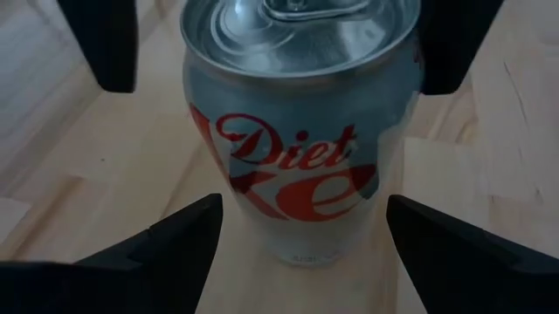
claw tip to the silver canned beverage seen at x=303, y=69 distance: 0.065 metres
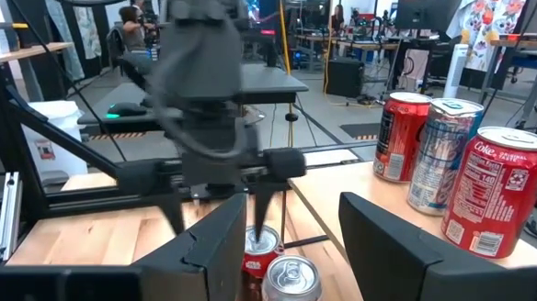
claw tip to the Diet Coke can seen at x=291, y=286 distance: 0.224 metres
